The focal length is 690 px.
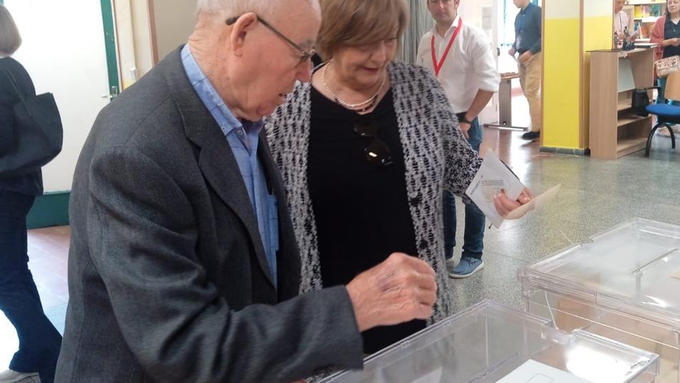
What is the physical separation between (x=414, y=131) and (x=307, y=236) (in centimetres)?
39

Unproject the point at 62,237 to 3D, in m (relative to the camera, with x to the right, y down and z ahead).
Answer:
(-2.20, 0.36, 5.56)

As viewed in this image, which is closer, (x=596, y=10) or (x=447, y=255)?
(x=447, y=255)

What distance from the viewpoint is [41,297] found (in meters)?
4.24

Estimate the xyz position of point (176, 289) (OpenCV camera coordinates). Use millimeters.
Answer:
(-217, 130, 928)

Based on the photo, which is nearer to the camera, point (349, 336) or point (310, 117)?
point (349, 336)

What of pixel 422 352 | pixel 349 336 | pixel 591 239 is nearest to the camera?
pixel 349 336

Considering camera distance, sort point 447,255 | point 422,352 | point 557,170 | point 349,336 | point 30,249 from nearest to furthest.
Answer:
point 349,336, point 422,352, point 447,255, point 30,249, point 557,170

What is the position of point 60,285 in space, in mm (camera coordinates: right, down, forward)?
(-1769, 593, 4442)

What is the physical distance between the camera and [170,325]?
0.92 metres

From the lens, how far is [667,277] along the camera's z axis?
4.61 ft

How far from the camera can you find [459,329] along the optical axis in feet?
4.25

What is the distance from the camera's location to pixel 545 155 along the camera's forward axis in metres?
7.62

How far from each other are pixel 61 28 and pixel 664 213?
495 cm

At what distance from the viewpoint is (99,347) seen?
1.07 metres

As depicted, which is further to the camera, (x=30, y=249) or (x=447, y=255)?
(x=30, y=249)

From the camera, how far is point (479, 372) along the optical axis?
1181mm

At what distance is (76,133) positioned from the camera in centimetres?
587

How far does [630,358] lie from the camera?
1114 millimetres

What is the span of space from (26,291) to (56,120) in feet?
2.46

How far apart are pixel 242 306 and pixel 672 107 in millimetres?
7277

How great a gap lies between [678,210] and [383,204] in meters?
4.20

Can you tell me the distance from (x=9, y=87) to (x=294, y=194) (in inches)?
69.8
